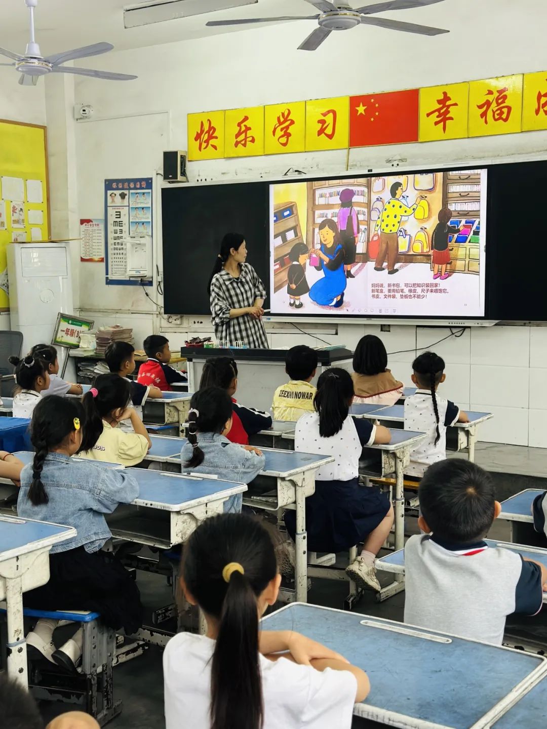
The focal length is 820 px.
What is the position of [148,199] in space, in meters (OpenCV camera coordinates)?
(-1.16, -1.53, 7.57)

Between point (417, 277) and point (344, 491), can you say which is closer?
point (344, 491)

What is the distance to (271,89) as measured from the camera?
6809mm

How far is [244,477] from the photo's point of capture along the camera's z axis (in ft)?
9.52

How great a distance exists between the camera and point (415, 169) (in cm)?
604

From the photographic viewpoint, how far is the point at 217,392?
9.43ft

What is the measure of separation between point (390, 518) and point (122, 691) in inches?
50.9

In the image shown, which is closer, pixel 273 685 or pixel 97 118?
pixel 273 685

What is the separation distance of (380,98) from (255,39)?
1334mm

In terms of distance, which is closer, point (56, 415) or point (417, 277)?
point (56, 415)

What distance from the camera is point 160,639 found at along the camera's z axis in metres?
2.75

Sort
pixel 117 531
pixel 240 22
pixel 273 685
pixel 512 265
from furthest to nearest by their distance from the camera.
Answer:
pixel 512 265 → pixel 240 22 → pixel 117 531 → pixel 273 685

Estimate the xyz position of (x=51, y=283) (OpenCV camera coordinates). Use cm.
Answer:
(-207, -76, 766)

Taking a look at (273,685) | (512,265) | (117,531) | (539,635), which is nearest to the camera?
(273,685)

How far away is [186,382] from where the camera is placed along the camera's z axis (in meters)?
5.52

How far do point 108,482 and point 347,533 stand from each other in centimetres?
115

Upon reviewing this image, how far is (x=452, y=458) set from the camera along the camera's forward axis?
1.92 meters

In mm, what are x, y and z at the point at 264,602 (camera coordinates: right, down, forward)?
(-15, 384, 1322)

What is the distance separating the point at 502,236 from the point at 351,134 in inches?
59.3

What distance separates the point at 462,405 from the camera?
620cm

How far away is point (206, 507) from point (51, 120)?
21.5ft

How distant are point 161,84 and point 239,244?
3018mm

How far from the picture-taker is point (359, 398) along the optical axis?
458cm
